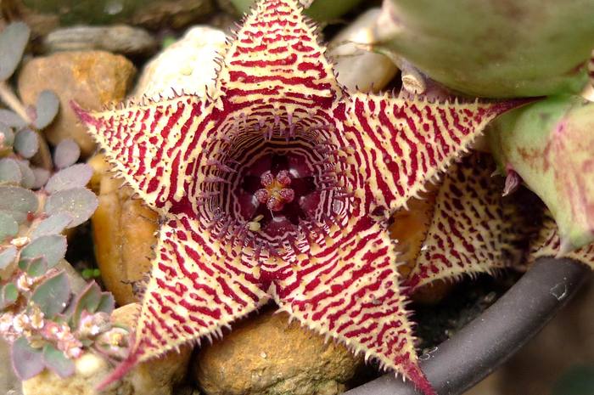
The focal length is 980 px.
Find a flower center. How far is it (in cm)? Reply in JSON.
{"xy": [275, 190], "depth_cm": 11.7}
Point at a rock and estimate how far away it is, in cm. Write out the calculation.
Location: (121, 235)
Edges: (99, 155), (131, 301)
Apparent size = √((131 − 99)² + (301 − 155)²) = 149 px
True size ≈ 1.8 cm
Depth = focal length × true size ÷ apparent size = 980 × 1.8 ÷ 149 = 11.8 cm
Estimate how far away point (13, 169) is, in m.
0.113
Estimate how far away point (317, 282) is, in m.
0.102
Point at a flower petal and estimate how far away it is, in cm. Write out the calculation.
Location: (409, 143)
Edges: (356, 166), (524, 102)
Apparent size = √((524 − 356)² + (166 − 102)²) = 180 px
True size ≈ 1.8 cm
Depth = focal length × true size ÷ apparent size = 980 × 1.8 ÷ 180 = 9.8 cm
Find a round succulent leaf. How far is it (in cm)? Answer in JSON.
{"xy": [73, 204], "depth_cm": 11.1}
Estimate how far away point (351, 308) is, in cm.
9.8
